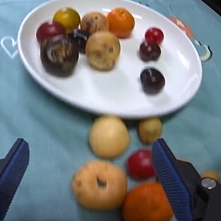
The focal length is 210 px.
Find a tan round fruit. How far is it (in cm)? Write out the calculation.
Location: (103, 50)
Opposite edges: (103, 31), (103, 71)
Size in the image = 71 - 31 = 40 px
Real size ~ 4.9 cm
Distance from the camera = focal length * real size / size in the image = 210 * 4.9 / 40 = 25.7 cm
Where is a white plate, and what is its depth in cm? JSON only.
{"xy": [117, 102], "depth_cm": 23.6}
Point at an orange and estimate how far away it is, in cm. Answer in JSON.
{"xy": [121, 22], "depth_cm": 29.8}
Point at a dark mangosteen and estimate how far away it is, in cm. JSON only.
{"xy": [60, 56], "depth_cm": 23.2}
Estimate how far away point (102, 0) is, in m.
0.35
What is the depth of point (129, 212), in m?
0.14
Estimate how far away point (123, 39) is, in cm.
32.0
